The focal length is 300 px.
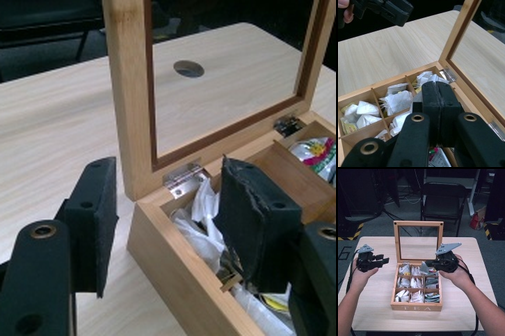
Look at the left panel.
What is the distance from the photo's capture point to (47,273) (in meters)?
0.064

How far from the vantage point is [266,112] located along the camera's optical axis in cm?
28.8

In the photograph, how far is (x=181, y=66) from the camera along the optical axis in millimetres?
203

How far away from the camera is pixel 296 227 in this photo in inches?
2.48

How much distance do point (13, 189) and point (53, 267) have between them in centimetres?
25.3

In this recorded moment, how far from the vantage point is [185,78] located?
21.0 cm

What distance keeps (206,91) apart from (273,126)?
0.101 metres

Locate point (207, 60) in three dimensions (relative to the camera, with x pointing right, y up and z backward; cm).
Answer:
(2.8, 7.6, -21.8)

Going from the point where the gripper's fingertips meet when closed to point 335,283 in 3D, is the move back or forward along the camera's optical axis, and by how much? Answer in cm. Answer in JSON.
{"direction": "back", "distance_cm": 6.7}

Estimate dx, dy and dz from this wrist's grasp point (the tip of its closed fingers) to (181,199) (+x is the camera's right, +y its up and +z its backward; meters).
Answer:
(0.009, -0.016, -0.116)

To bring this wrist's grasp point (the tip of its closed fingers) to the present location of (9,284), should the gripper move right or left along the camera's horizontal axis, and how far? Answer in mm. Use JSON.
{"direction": "left", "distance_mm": 34}

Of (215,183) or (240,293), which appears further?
(215,183)

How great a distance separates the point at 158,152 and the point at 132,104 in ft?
0.166

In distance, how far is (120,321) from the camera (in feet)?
0.757

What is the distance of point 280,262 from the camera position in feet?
0.217

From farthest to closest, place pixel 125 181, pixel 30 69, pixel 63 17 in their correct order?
pixel 30 69 > pixel 63 17 > pixel 125 181

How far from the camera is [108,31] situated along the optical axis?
0.156m

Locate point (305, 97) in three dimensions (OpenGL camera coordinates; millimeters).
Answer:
(137, 71, -315)

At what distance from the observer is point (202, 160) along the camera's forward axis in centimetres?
24.8

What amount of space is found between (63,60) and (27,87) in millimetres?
1253

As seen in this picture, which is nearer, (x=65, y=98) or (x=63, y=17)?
(x=65, y=98)

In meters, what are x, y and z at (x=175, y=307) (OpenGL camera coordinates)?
(0.005, -0.106, -0.231)

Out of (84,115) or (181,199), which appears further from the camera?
(84,115)

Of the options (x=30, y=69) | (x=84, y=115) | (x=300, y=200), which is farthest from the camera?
(x=30, y=69)

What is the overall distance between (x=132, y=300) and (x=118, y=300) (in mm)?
11

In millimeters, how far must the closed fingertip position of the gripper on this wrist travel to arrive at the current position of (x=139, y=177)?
98

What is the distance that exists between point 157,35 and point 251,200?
14.1cm
